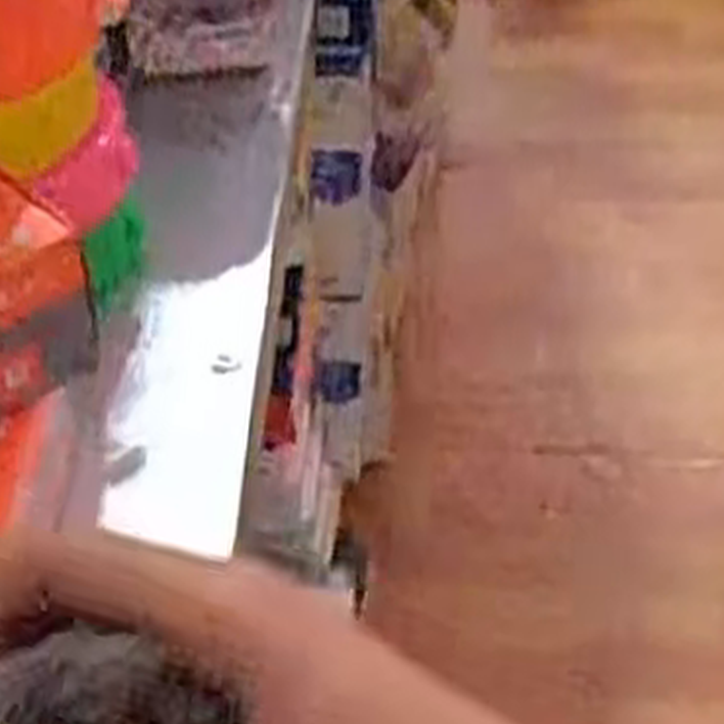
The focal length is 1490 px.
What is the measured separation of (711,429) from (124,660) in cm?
177.7

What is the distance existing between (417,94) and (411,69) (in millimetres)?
44

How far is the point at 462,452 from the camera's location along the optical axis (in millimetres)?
1775

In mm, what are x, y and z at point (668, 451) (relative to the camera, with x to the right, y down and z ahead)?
(375, 113, 1900)

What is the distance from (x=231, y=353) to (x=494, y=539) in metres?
1.248

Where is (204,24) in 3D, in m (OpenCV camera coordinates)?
(-0.065, -0.137, 0.624)

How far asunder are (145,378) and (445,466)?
50.30 inches

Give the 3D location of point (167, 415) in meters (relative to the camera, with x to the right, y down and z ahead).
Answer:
(-0.064, 0.017, 0.486)

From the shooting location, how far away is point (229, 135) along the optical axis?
66.4 cm

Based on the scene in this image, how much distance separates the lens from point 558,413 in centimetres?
193.0

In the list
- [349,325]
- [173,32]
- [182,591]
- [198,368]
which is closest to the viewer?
[182,591]

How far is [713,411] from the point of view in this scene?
1996 millimetres

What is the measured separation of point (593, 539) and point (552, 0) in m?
1.400

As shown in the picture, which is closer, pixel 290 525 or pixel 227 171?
pixel 227 171

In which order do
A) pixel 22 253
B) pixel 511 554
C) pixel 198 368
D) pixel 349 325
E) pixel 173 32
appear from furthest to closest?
pixel 511 554 > pixel 349 325 > pixel 173 32 > pixel 198 368 > pixel 22 253

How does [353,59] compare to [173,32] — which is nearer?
[173,32]

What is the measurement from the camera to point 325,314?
2.994 feet

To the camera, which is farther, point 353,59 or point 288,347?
point 353,59

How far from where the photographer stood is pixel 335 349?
3.065ft

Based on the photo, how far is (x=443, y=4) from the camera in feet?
8.572

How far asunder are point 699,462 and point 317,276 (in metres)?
1.103

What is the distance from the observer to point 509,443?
182.0 cm

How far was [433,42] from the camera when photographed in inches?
100.14
